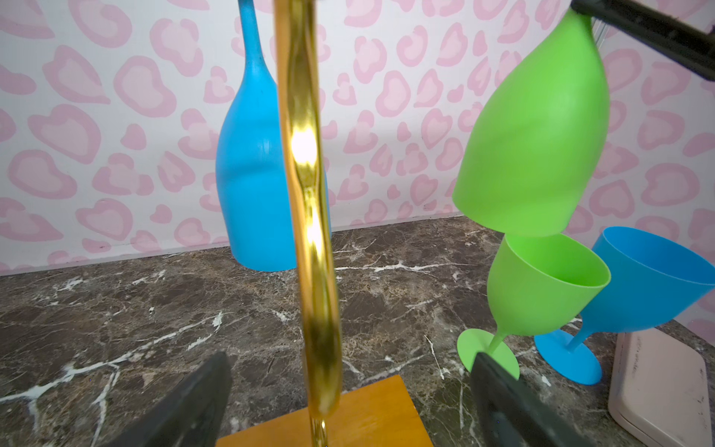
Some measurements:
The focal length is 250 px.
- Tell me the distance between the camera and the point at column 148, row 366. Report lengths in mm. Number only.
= 290
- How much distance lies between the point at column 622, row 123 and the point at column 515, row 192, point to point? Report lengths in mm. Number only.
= 562
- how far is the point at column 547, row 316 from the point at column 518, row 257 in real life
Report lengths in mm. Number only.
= 57
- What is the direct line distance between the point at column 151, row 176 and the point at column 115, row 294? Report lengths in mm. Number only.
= 174
